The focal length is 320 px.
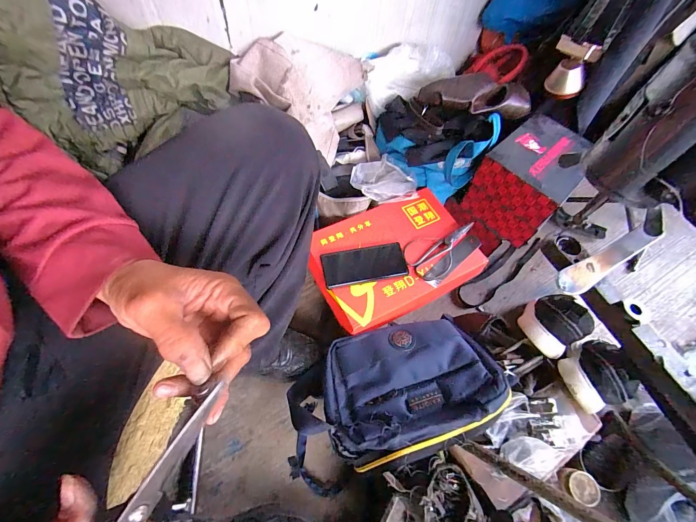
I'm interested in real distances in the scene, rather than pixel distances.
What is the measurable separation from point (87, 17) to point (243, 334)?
446mm

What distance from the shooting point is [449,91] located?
1.916 feet

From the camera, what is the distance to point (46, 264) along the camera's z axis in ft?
0.768

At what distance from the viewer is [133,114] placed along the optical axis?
1.477 feet

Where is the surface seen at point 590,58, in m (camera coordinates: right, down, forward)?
(0.439, -0.367, 0.577)

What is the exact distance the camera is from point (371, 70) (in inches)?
25.18

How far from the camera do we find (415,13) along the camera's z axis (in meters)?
0.659

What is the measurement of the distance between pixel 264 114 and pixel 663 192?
0.318 metres

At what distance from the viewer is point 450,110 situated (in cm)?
60.3

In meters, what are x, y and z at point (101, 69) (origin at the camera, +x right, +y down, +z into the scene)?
(-0.318, -0.248, 0.411)

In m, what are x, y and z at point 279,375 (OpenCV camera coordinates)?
(-0.121, 0.202, 0.560)

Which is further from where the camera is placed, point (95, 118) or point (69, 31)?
point (95, 118)

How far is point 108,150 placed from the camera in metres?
0.432

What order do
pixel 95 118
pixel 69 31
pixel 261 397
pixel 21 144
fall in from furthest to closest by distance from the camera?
pixel 261 397
pixel 95 118
pixel 69 31
pixel 21 144

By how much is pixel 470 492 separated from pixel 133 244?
550mm

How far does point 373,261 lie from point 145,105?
0.426 metres

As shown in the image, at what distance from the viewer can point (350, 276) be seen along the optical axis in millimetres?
570

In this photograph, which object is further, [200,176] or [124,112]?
[124,112]

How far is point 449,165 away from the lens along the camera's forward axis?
62.3cm

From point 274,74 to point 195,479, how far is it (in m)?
0.684

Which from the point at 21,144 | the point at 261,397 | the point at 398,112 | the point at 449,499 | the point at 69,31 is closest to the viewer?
the point at 21,144

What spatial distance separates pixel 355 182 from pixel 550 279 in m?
0.474

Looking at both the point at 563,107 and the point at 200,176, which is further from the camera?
the point at 563,107
